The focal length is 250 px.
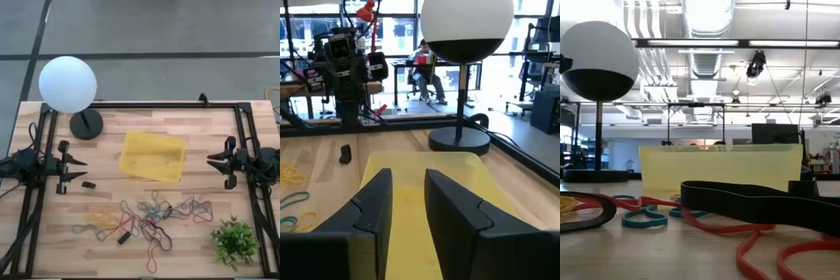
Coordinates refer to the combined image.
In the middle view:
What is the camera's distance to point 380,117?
2.563 feet

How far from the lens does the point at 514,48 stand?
454.9 cm

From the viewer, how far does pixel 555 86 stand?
3.73m

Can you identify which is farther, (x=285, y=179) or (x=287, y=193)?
(x=285, y=179)

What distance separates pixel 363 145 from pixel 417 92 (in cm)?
396.7

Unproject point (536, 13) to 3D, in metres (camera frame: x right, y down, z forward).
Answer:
(1.864, -2.047, 4.330)

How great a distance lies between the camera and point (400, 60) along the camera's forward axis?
168.52 inches

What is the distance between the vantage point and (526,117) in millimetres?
4196

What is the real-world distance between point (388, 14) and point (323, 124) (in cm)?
382.5

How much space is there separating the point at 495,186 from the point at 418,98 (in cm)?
436.1

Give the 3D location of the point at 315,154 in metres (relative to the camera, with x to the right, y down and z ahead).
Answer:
(-0.252, 0.035, 0.585)

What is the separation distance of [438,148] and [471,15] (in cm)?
29.3

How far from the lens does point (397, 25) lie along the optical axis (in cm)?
409.7

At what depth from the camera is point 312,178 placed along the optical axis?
1.562 feet

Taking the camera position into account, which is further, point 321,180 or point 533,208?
point 321,180

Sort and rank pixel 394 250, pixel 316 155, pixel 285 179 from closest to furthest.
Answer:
pixel 394 250 → pixel 285 179 → pixel 316 155

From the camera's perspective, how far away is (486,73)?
190.38 inches

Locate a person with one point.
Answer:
(427, 71)
